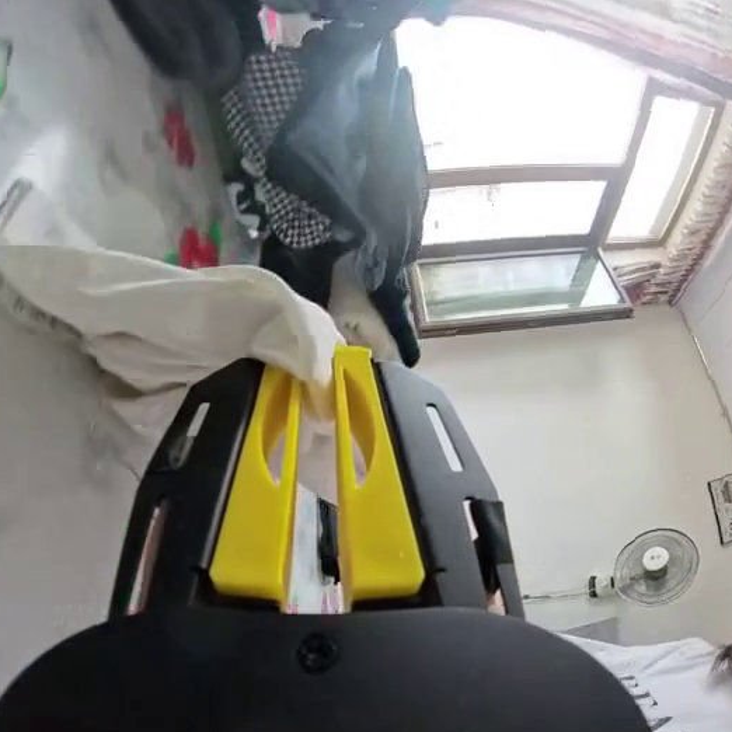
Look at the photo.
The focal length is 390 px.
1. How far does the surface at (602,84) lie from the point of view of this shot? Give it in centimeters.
144.6 cm
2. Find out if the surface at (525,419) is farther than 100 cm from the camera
Yep
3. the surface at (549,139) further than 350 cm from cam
Nope
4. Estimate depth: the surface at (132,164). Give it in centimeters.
27.2 cm
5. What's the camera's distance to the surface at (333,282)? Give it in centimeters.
70.8 cm
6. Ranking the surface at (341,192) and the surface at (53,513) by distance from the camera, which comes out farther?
The surface at (341,192)
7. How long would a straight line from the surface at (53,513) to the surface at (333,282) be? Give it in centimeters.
59.9 cm
